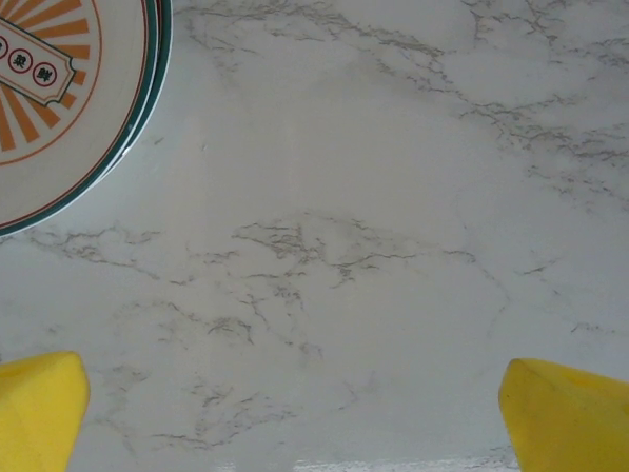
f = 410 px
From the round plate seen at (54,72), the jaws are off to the right as seen in the photo.
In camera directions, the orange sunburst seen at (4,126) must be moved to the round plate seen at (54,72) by 2.6 cm right, 2.8 cm up and 0.0 cm back.
